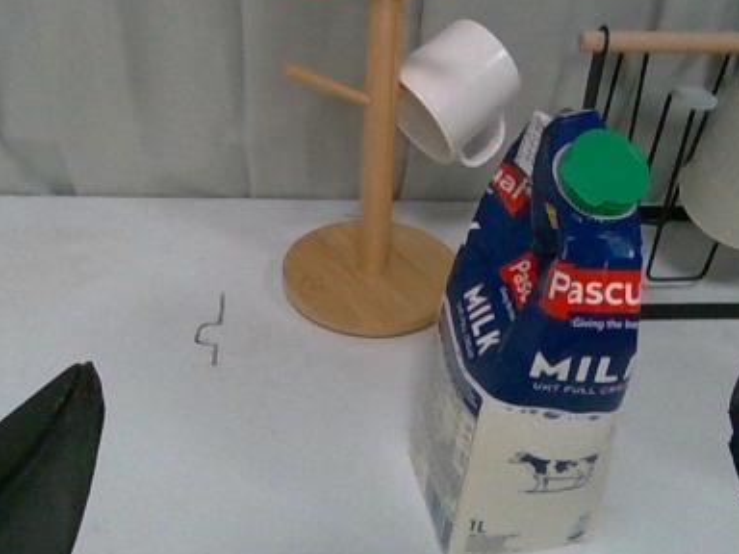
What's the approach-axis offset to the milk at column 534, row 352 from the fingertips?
14.3 centimetres.
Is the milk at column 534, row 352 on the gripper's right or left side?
Right.
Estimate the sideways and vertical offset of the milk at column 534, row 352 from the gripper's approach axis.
Right by 6.6 centimetres, then down by 11.9 centimetres.
